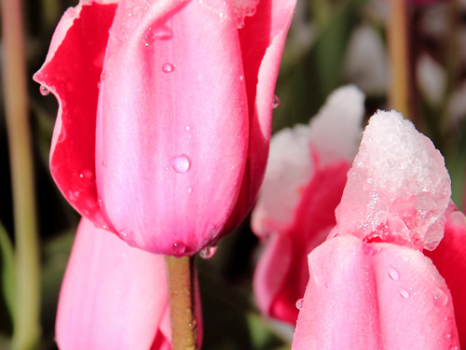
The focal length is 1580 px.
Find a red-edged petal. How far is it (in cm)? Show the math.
Position in the image: (172, 123)
Edge pixels: (163, 254), (182, 3)
Span in pixels = sqrt((182 - 163)^2 + (254 - 3)^2) = 252 px
True span ≈ 5.5 cm
Depth = focal length * true span / span in pixels = 1580 * 5.5 / 252 = 34.5 cm
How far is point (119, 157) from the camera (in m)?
0.350
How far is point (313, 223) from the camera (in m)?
0.433
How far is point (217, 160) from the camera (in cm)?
34.8
